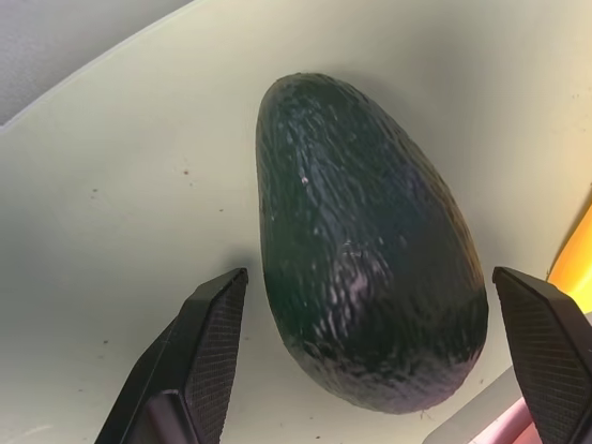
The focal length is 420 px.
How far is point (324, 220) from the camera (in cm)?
10.2
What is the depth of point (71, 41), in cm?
11.1
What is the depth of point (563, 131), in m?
0.177
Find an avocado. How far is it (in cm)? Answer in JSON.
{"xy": [364, 241], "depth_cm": 9.6}
